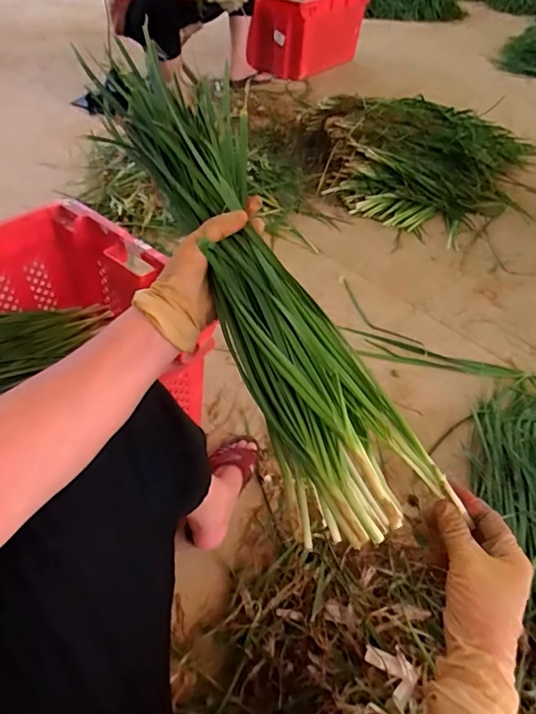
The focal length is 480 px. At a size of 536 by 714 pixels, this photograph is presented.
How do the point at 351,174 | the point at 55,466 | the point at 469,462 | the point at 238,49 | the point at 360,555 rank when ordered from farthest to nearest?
the point at 238,49, the point at 351,174, the point at 469,462, the point at 360,555, the point at 55,466

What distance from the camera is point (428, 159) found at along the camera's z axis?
4.818 ft

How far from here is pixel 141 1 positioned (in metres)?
1.554

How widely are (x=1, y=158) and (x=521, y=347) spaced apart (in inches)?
60.35

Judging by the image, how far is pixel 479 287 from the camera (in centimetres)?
123.2

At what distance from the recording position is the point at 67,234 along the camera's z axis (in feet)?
2.685

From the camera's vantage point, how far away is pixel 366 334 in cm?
108.7

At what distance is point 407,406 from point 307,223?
658 mm

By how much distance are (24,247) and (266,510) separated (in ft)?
1.952

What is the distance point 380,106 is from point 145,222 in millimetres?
811

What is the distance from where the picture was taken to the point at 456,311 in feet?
3.778

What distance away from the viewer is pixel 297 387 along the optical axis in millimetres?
366

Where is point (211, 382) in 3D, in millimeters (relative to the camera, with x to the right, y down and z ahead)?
(-115, 52, 993)

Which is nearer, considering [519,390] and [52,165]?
[519,390]

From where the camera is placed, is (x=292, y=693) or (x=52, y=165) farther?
(x=52, y=165)

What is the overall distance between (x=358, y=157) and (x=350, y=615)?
123.8 centimetres

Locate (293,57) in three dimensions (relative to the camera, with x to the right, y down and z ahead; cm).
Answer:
(11.1, -130.4, 210.7)

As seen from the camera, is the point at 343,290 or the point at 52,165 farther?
the point at 52,165

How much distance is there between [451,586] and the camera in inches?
13.61

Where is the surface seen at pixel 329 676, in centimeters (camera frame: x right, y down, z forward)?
(7.7, 39.9, 60.5)

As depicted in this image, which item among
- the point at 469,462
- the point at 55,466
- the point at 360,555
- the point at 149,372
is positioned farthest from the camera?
the point at 469,462

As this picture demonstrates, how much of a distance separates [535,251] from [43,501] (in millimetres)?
1409

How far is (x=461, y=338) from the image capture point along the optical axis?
110.2cm
